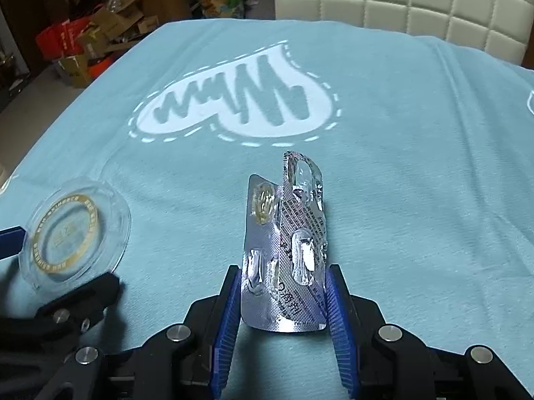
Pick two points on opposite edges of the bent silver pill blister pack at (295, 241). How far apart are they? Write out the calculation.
True span ≈ 3.3 cm
Endpoints: (244, 241), (327, 242)
Span in the image = √((327 - 244)² + (242 - 241)²) = 83 px
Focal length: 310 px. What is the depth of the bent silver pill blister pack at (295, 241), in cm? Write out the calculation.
Distance from the camera = focal length · true span / span in the image = 310 · 3.3 / 83 = 12.3 cm
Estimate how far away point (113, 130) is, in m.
0.226
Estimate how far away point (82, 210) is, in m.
0.177
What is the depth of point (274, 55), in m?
0.272
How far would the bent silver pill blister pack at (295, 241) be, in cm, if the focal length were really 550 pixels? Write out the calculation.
Distance from the camera = focal length · true span / span in the image = 550 · 3.3 / 83 = 21.9 cm
